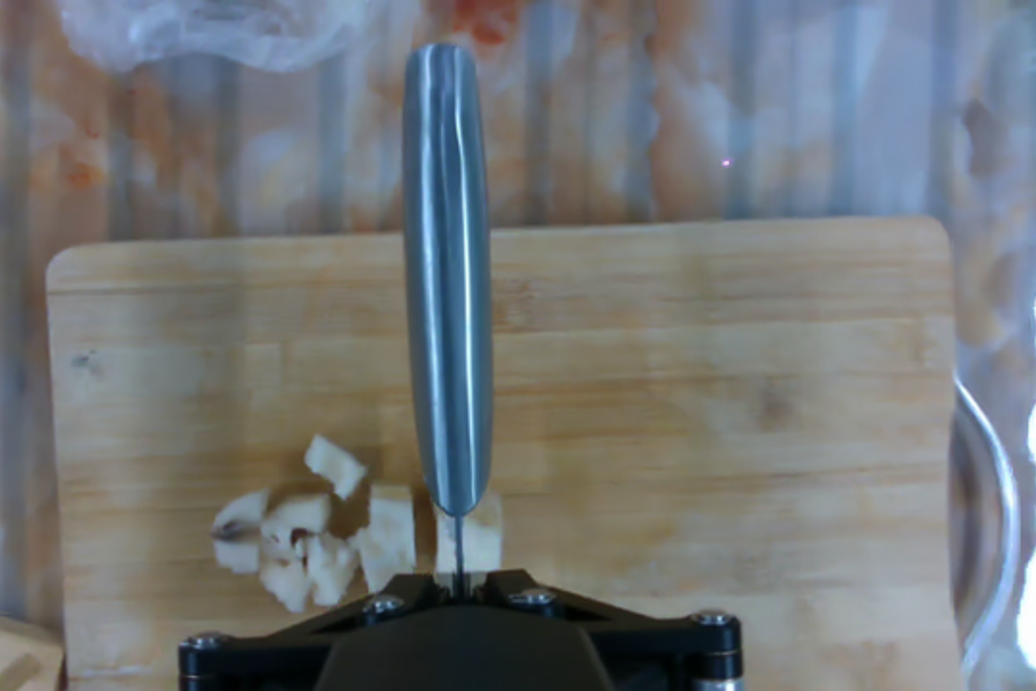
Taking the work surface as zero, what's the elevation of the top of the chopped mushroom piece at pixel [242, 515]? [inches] 1.4 inches
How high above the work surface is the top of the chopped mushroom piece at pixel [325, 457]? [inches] 1.2 inches
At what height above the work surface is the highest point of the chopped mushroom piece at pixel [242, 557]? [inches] 1.4 inches
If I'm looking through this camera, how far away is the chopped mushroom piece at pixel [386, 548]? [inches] 12.0 inches
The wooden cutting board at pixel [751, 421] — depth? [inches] 12.9 inches
